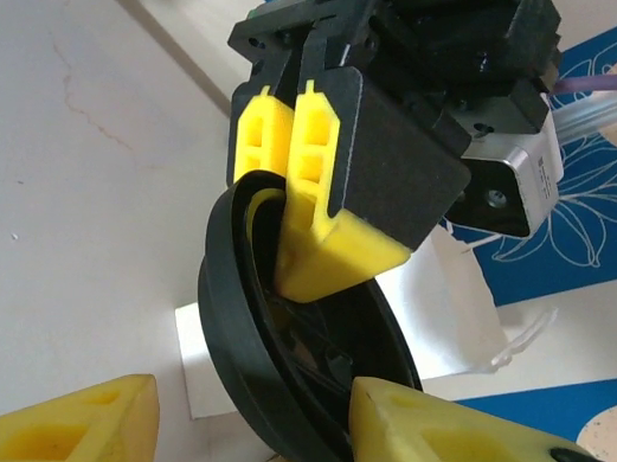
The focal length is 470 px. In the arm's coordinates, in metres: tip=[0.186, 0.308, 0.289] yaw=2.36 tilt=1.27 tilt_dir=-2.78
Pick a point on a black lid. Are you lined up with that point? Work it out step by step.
Black lid: pixel (223, 305)
Where the gripper would land, going straight down: (256, 398)
Error right in the picture ~ -0.011 m
Error up in the picture ~ 0.018 m
Picture right, in the arm's axes = (cos(yaw), sin(yaw)) = (cos(2.36), sin(2.36)) = (-0.710, 0.704)
Picture up, in the arm's axes = (-sin(yaw), cos(yaw)) = (-0.704, -0.710)
Move = error right * picture right + error up * picture up = -0.011 * (-0.710, 0.704) + 0.018 * (-0.704, -0.710) = (-0.005, -0.021) m
Goal = tip + move = (0.186, 0.308) + (-0.005, -0.021) = (0.181, 0.287) m
Distance to move = sqrt((-0.005)**2 + (-0.021)**2) = 0.022 m
Lined up (within 0.02 m)? 0.022 >= 0.02, so no
